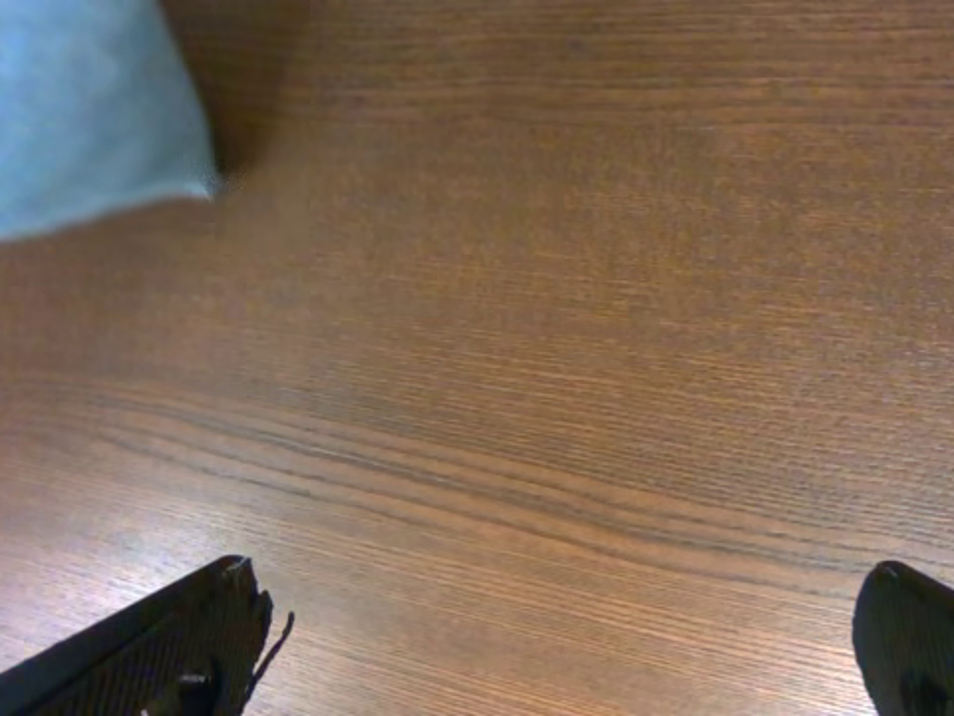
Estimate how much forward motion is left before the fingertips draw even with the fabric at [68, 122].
About 18 cm.
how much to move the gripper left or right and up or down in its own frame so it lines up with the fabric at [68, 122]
Move the gripper 18 cm to the left and 5 cm up.
